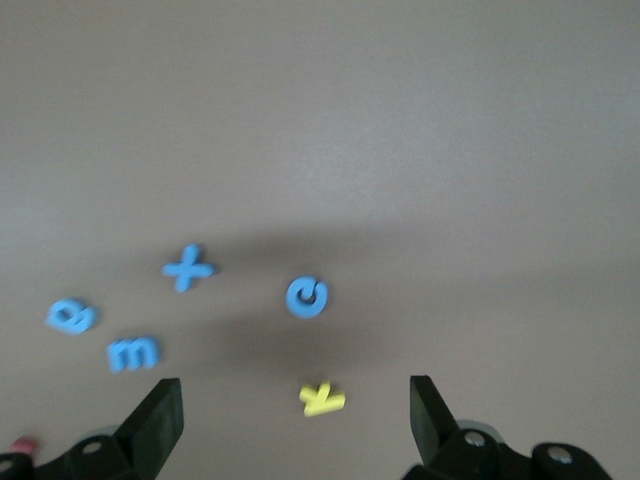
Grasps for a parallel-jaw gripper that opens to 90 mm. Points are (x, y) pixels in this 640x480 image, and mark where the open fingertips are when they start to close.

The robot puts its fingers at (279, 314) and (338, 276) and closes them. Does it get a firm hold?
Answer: Yes

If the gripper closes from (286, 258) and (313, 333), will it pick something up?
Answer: Yes

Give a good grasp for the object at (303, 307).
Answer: [[276, 287], [339, 301]]

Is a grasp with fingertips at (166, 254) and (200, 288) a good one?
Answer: Yes

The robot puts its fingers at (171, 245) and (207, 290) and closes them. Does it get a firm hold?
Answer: Yes

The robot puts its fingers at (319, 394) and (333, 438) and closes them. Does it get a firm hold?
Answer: No

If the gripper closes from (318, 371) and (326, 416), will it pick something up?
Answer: Yes

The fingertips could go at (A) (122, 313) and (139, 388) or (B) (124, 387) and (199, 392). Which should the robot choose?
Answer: A

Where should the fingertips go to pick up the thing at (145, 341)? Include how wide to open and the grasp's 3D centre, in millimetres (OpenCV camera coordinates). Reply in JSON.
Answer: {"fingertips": [[132, 325], [139, 377]], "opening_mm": 45, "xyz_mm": [-155, 92, 321]}

